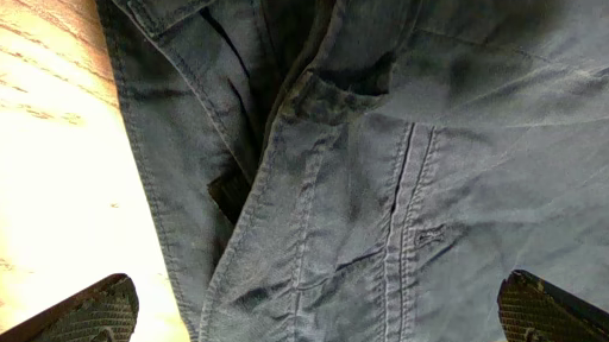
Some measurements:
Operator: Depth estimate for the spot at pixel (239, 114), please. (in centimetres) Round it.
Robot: About 15 centimetres.
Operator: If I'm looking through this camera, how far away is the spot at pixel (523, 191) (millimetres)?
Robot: Around 196 millimetres.
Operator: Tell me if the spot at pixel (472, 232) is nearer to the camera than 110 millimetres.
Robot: nope
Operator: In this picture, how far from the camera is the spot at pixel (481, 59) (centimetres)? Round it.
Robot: That's 14 centimetres.
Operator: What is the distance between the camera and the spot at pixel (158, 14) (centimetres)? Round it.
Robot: Estimated at 12 centimetres.
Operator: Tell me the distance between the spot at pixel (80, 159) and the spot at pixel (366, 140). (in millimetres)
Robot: Somewhere around 107 millimetres.
